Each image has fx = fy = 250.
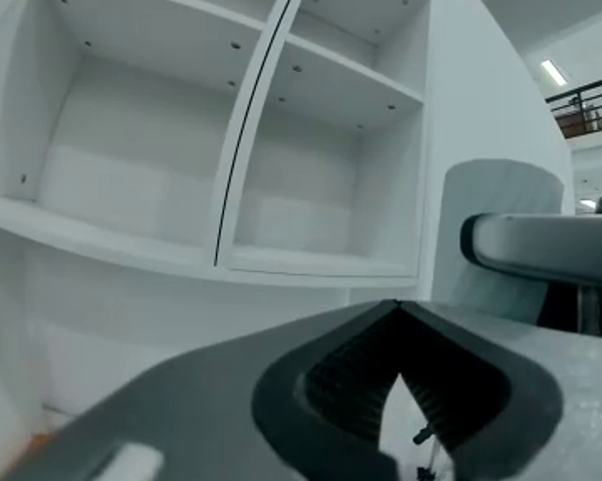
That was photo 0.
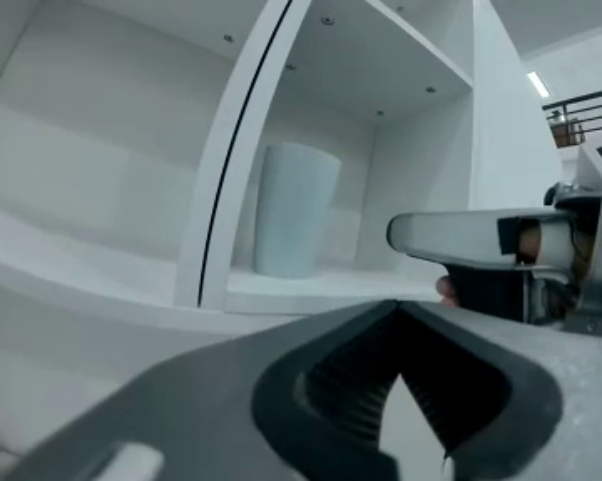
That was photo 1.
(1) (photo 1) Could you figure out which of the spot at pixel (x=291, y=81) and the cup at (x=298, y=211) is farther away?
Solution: The spot at pixel (x=291, y=81)
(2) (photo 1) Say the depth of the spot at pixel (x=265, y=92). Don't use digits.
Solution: Seventeen centimetres
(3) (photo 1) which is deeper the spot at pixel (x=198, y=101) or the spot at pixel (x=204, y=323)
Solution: The spot at pixel (x=198, y=101)
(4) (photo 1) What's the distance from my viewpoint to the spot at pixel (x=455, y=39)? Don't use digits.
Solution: Twenty-eight centimetres
